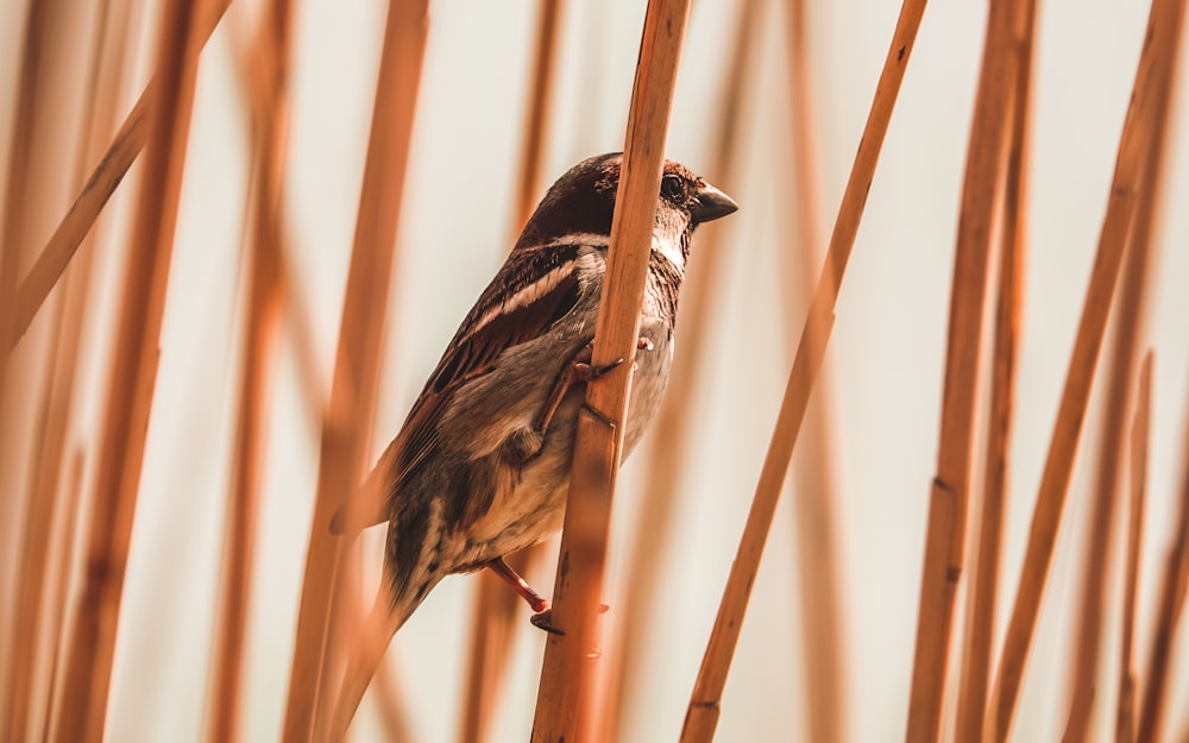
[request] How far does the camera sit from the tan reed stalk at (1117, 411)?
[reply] Looks like 18 inches.
